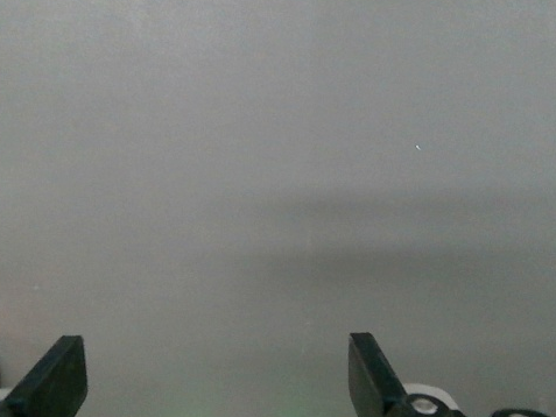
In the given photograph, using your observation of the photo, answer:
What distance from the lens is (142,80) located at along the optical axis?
0.541m

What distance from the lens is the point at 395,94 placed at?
1.854 ft

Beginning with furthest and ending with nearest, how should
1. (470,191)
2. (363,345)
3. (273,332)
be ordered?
(273,332)
(470,191)
(363,345)

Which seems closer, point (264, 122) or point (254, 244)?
point (264, 122)

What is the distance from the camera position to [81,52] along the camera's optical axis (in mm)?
527

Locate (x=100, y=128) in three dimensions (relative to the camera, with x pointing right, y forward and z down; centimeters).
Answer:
(-22.4, 55.4, -10.1)

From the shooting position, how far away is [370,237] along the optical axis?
2.021 feet

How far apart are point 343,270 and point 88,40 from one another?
0.442m

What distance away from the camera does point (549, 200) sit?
2.025 ft

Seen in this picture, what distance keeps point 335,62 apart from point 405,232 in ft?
0.794

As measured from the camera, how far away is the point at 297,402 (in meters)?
0.687

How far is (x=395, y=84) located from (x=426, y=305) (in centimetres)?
30.9

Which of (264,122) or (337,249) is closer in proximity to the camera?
(264,122)

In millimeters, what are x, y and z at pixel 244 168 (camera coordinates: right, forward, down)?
(-44, 579, -52)

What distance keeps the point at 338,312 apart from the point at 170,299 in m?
0.236

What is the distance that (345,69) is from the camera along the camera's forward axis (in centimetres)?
55.2

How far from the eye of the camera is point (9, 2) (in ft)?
1.657

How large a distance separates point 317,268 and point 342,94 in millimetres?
233

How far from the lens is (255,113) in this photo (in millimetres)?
560

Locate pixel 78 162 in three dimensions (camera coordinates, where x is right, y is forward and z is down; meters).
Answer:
(-0.257, 0.564, -0.059)

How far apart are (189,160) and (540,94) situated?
0.447 m

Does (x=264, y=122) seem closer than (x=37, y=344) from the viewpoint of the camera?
Yes

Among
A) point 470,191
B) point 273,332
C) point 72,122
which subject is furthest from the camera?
point 273,332
